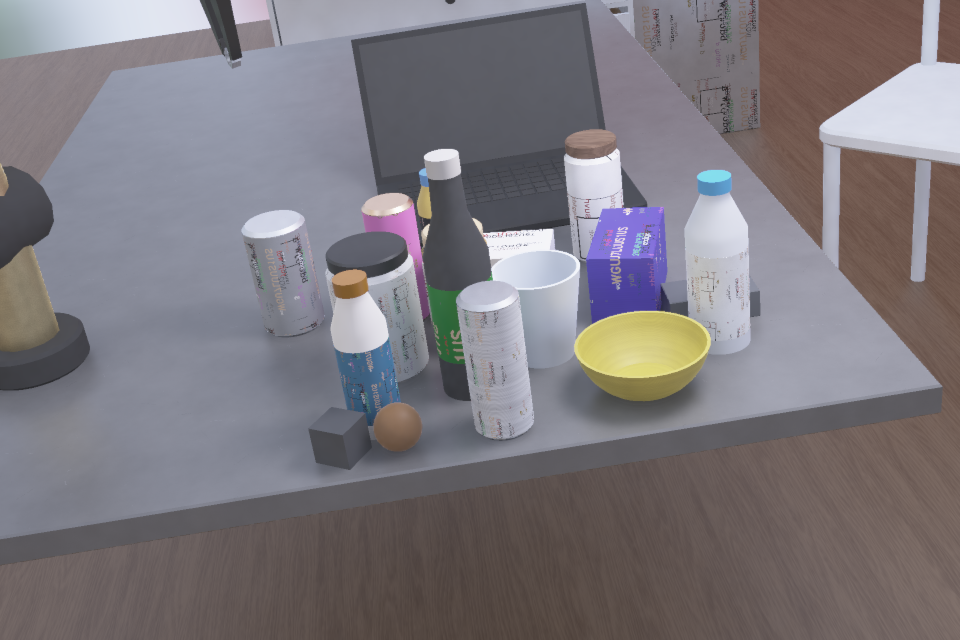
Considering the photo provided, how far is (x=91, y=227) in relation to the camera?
1.630 metres

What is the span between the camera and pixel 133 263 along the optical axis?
4.918ft

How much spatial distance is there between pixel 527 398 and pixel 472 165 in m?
0.643

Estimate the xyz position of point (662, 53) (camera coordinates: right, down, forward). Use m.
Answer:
(0.500, -0.731, 3.266)

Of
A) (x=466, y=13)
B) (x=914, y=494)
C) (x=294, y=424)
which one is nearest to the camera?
(x=294, y=424)

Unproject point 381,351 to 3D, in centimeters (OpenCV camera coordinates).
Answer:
(-8.6, 2.7, 103.5)

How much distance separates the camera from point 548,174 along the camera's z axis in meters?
1.557

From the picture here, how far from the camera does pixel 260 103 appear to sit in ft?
6.761

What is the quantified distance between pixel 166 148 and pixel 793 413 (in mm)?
1217

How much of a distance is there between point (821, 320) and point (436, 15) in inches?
77.60

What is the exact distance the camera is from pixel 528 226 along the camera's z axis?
142.7cm

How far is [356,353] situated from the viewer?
102.7 centimetres

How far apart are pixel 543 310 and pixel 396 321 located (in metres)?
0.138

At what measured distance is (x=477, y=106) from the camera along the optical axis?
1603mm

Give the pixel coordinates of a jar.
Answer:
(591, 183)

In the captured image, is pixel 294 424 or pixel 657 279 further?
pixel 657 279

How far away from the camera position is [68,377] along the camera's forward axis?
1.248m

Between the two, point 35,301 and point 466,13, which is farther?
point 466,13

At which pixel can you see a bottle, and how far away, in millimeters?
(451, 264), 1042 millimeters
